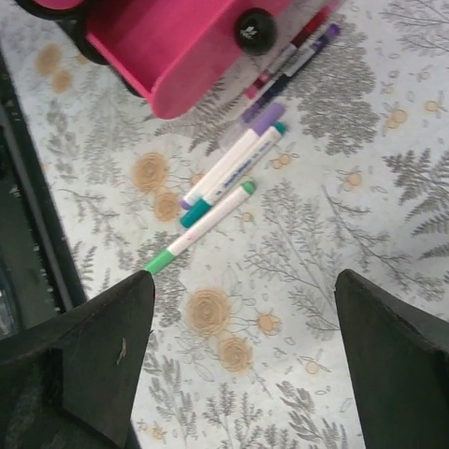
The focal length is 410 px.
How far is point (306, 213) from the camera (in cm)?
33.0
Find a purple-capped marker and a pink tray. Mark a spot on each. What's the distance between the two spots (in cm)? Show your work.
Purple-capped marker: pixel (270, 114), depth ≈ 34.7 cm
Pink tray: pixel (164, 39), depth ≈ 32.2 cm
Gap across the image ≈ 10.2 cm
Depth gap = 34.7 - 32.2 = 2.5 cm
Straight-line distance = √(gap across the image² + depth gap²) = √(10.2² + 2.5²) = 10.5 cm
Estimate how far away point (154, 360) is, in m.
0.36
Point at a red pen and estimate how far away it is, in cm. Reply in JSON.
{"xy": [270, 69], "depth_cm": 35.6}
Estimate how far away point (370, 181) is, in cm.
31.7
